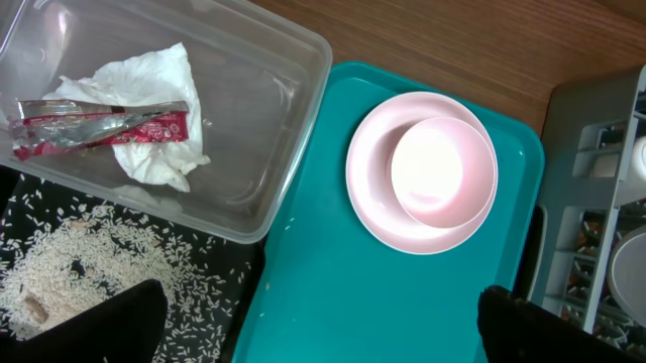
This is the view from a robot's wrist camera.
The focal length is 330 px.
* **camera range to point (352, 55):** 38.9 centimeters.
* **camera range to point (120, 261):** 33.9 centimeters.
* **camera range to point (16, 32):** 32.8 centimeters.
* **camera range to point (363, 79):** 38.5 centimeters.
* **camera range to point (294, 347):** 36.8 centimeters.
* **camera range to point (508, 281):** 40.2 centimeters.
